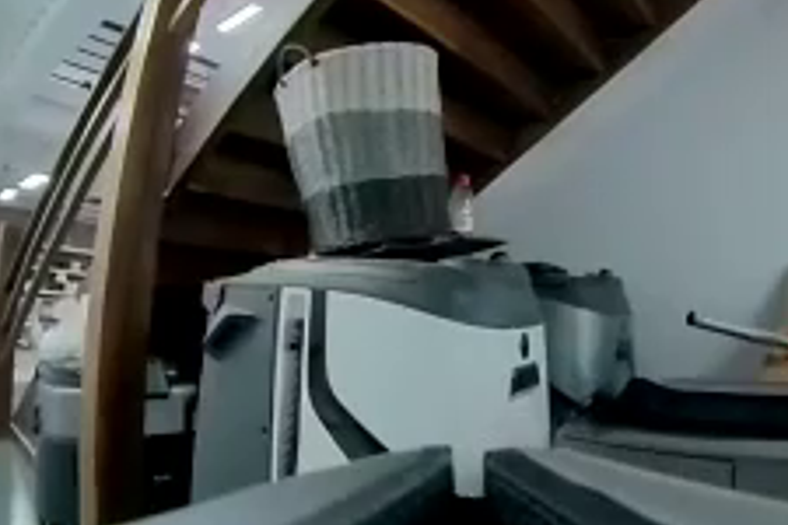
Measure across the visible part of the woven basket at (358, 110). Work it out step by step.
Physical size ≈ 33.6 cm
Edges: (289, 150), (443, 138)
Apparent size = √((443 − 289)² + (150 − 138)²) = 154 px
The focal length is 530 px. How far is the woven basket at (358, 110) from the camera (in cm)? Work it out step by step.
Distance from the camera = focal length × physical size ÷ apparent size = 530 × 33.6 ÷ 154 = 115.6 cm
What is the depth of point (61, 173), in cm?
203.2
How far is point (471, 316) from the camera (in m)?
0.899
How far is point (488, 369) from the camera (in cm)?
90.0
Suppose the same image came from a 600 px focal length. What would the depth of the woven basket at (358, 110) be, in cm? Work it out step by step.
Distance from the camera = focal length × physical size ÷ apparent size = 600 × 33.6 ÷ 154 = 130.9 cm
